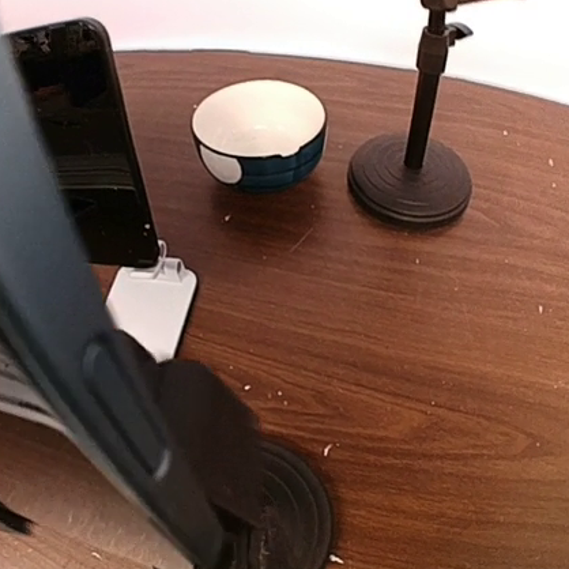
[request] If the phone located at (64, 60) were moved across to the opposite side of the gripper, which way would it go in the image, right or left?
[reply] Right.
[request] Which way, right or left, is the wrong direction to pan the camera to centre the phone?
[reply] Right.
